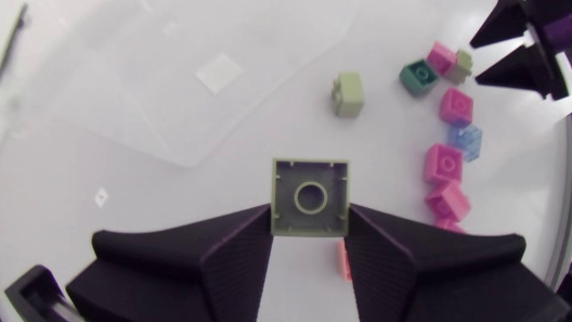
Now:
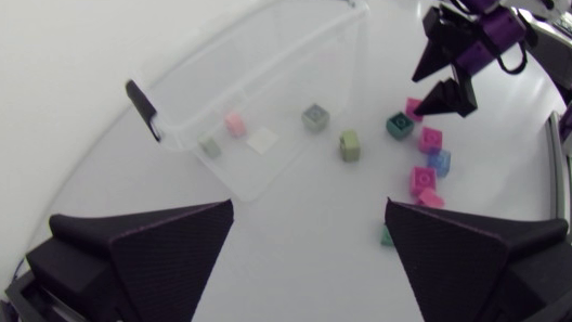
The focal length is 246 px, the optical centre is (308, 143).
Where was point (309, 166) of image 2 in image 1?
[283, 117]
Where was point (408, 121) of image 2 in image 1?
[432, 75]
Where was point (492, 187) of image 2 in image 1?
[513, 184]
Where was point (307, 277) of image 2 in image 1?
[268, 285]
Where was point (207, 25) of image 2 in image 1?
out of view
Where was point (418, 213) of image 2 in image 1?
on the gripper
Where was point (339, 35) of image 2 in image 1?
out of view
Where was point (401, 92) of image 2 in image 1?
[420, 32]
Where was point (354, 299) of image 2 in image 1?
[330, 319]
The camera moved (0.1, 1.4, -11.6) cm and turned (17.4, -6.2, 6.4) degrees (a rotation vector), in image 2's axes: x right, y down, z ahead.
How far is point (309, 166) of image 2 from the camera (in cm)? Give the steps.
Same point in image 1: (283, 117)
Lens distortion: small
With the camera's turn undone = (283, 117) rotated by (-17.4, 6.2, -6.4) degrees = (311, 194)
Parallax in y = 194 - 166 = 28 px
Pixels from centre = 194 - 143 = 51 px
Depth = (focal length × move down - pixels from centre × move ahead) / parallax = (246 × 1.4 - 51 × (-11.6)) / 28 = (344.4 - (-591.6)) / 28 = 936 / 28 = 33.4 cm
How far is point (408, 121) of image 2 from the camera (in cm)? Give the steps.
Same point in image 1: (432, 75)
Lens distortion: too large to triangulate
Depth by eye ≈ 34.8 cm
